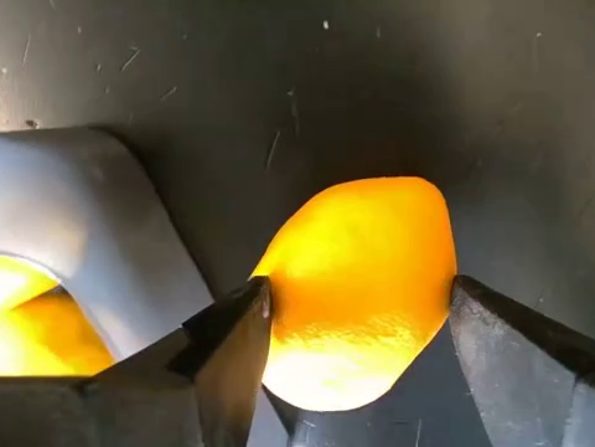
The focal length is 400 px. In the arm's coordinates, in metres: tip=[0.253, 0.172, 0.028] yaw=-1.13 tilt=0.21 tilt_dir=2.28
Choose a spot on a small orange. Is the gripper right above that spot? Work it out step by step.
Small orange: at (356, 286)
Where the gripper would land: (365, 297)
Gap right in the image ~ -0.001 m
Gap up in the image ~ 0.009 m
Image right, in the arm's axes = (cos(yaw), sin(yaw)) = (cos(-1.13), sin(-1.13)) = (0.427, -0.904)
Image up, in the arm's axes = (-sin(yaw), cos(yaw)) = (0.904, 0.427)
Move = gap right * image right + gap up * image up = -0.001 * (0.427, -0.904) + 0.009 * (0.904, 0.427) = (0.008, 0.005) m
New position = tip + move = (0.253, 0.172) + (0.008, 0.005) = (0.261, 0.177) m
Length of the move = sqrt(0.008**2 + 0.005**2) = 0.009 m
Lined up (within 0.02 m)? 0.009 < 0.02, so yes
